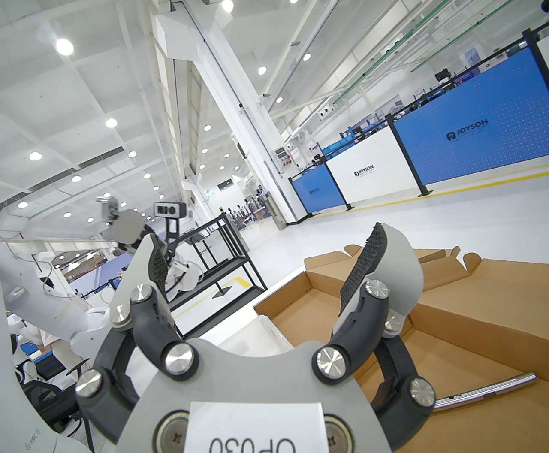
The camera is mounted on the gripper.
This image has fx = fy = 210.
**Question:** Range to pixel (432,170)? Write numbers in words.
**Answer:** two hundred twenty-nine centimetres

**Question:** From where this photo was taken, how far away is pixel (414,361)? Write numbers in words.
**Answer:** thirty-two centimetres

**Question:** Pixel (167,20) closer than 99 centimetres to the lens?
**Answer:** nope

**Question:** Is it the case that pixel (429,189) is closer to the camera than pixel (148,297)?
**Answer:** nope

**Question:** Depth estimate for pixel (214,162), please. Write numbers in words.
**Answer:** five hundred forty centimetres

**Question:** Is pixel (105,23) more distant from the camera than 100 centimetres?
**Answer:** yep

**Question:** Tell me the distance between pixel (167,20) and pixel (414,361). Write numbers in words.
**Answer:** three hundred fifty-five centimetres

